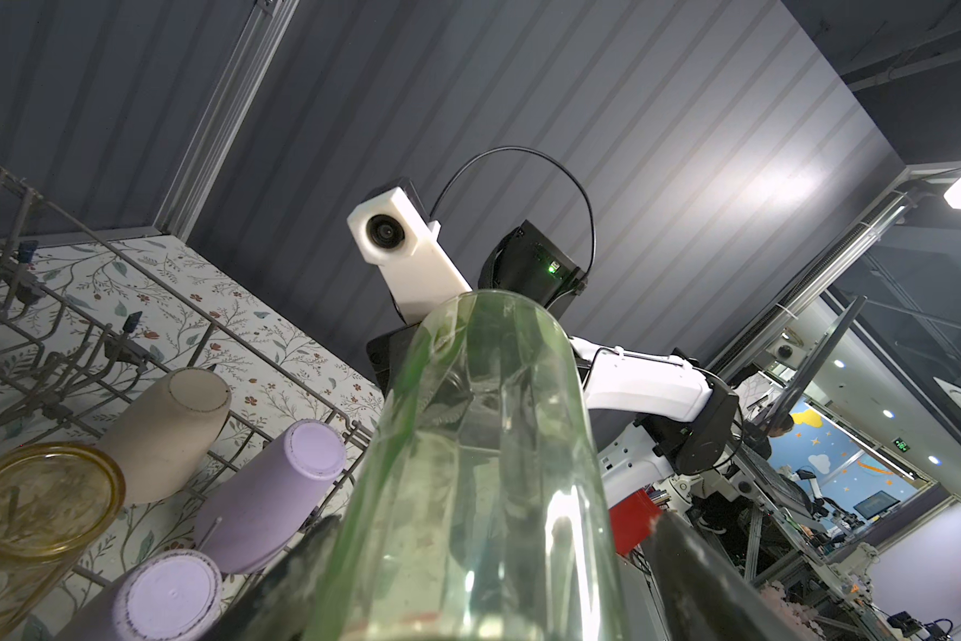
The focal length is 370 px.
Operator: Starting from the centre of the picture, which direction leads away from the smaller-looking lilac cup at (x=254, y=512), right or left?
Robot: right
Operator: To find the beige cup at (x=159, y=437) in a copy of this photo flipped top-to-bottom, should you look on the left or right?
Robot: left
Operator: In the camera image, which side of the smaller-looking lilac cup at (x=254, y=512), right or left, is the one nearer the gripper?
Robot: right
